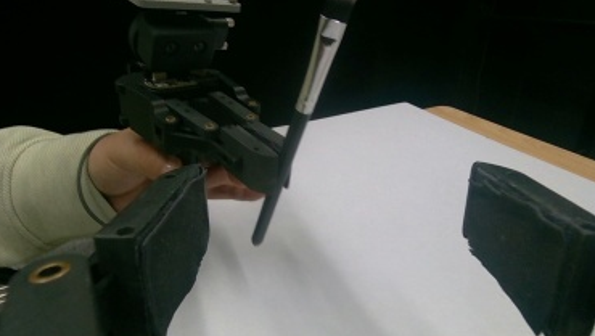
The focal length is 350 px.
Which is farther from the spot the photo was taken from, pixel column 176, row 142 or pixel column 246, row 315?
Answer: pixel column 246, row 315
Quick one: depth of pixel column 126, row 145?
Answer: 22.8 cm
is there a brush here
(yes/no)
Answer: yes
